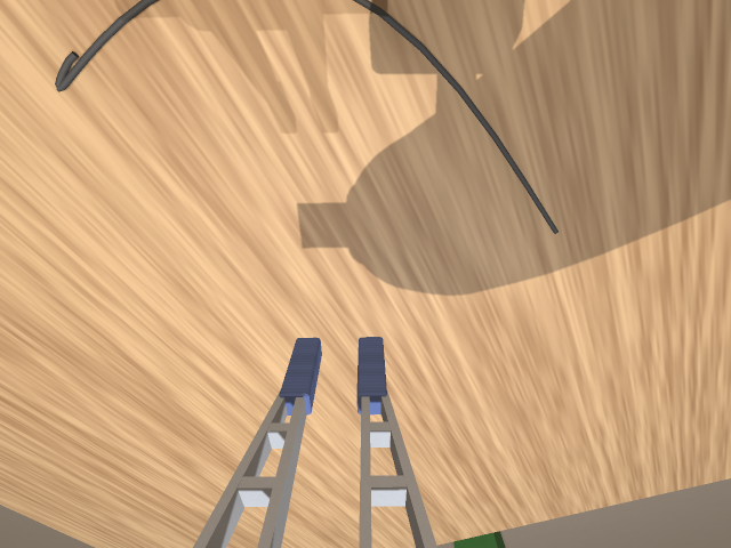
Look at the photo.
The scene depth at the surface at 159,373 is 27.0 cm.
Given the surface at 667,368 and the surface at 523,102, the farther one from the lens is the surface at 667,368.
The nearer to the camera, of the surface at 211,71 and the surface at 3,322, is the surface at 211,71.
In this photo, of the surface at 651,476 and the surface at 329,414, the more distant one is the surface at 651,476.
Taking depth into account, the surface at 651,476 and the surface at 3,322 are 66.3 cm apart.
The surface at 523,102 and the surface at 159,373 sit about 34.7 cm from each other.
